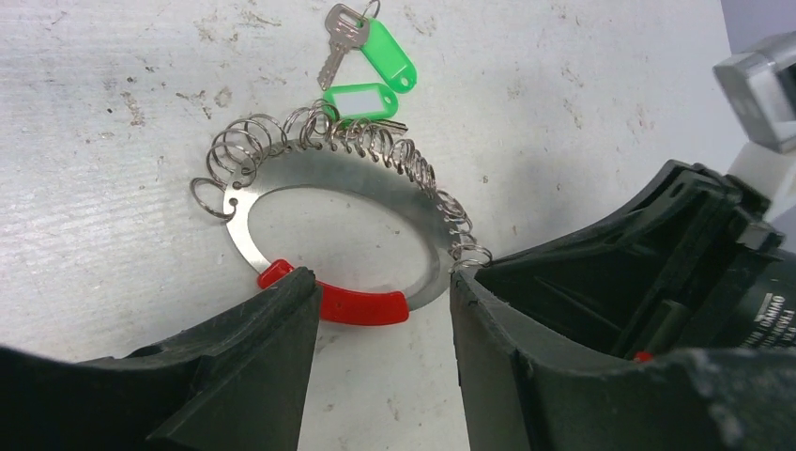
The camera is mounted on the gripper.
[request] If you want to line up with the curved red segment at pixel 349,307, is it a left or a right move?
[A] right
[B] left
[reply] [B] left
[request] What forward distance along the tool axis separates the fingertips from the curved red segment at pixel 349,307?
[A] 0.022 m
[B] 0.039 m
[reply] [A] 0.022 m
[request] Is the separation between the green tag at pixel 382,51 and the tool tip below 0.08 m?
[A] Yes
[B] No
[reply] [B] No
